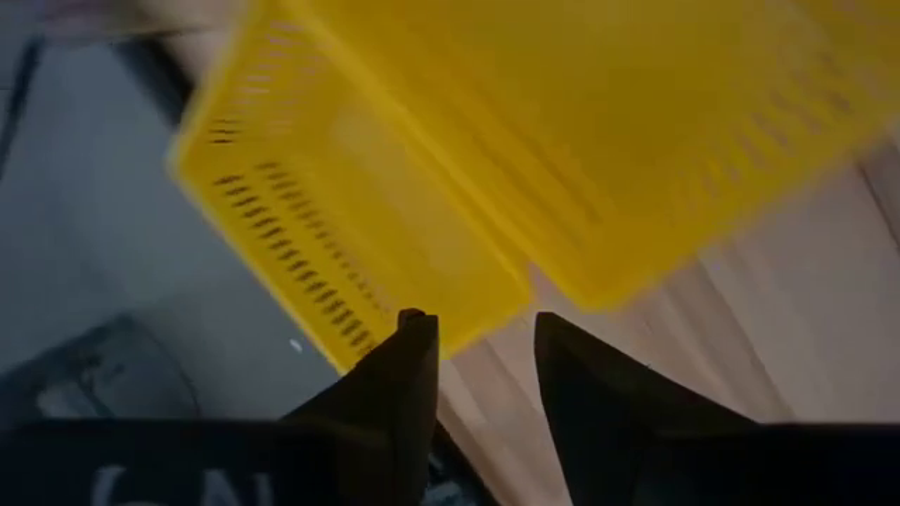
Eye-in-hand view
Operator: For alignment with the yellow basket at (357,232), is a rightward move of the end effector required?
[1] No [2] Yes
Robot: [1] No
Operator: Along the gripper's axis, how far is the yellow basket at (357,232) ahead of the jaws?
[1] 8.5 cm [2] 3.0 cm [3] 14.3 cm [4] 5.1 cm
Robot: [3] 14.3 cm
